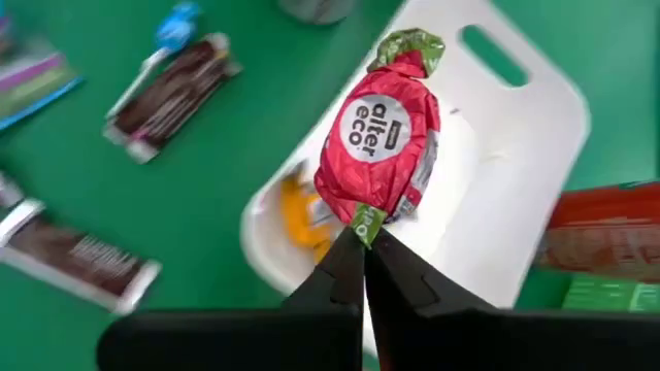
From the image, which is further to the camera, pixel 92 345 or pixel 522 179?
pixel 522 179

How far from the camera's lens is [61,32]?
0.648ft

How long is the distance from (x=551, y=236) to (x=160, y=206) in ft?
0.885

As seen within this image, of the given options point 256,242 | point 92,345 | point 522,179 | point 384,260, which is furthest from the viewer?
point 522,179

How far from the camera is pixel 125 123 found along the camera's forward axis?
0.191m

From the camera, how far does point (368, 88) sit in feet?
0.323

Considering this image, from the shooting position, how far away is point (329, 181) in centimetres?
9.8

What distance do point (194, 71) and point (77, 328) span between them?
0.523ft

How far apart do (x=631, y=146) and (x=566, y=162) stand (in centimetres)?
23.7

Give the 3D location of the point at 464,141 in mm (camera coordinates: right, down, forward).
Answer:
(110, -35, 269)

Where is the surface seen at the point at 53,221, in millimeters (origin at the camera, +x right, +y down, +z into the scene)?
(-149, 20, 180)

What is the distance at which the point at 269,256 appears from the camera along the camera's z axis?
5.68 inches

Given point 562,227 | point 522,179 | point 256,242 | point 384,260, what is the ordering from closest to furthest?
point 384,260, point 256,242, point 522,179, point 562,227

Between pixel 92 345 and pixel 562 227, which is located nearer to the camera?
pixel 92 345

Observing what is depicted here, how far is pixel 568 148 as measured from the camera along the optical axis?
0.199 metres

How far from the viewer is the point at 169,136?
0.204 m

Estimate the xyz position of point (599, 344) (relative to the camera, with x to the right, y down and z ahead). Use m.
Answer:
(0.028, 0.017, 0.035)

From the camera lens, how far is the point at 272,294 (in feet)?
0.707

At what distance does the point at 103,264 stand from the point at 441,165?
233mm

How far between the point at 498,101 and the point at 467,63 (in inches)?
1.44

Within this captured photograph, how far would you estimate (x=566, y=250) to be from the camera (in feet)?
0.774

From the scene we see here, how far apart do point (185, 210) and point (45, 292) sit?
81 mm

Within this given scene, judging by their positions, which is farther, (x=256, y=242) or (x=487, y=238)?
(x=487, y=238)
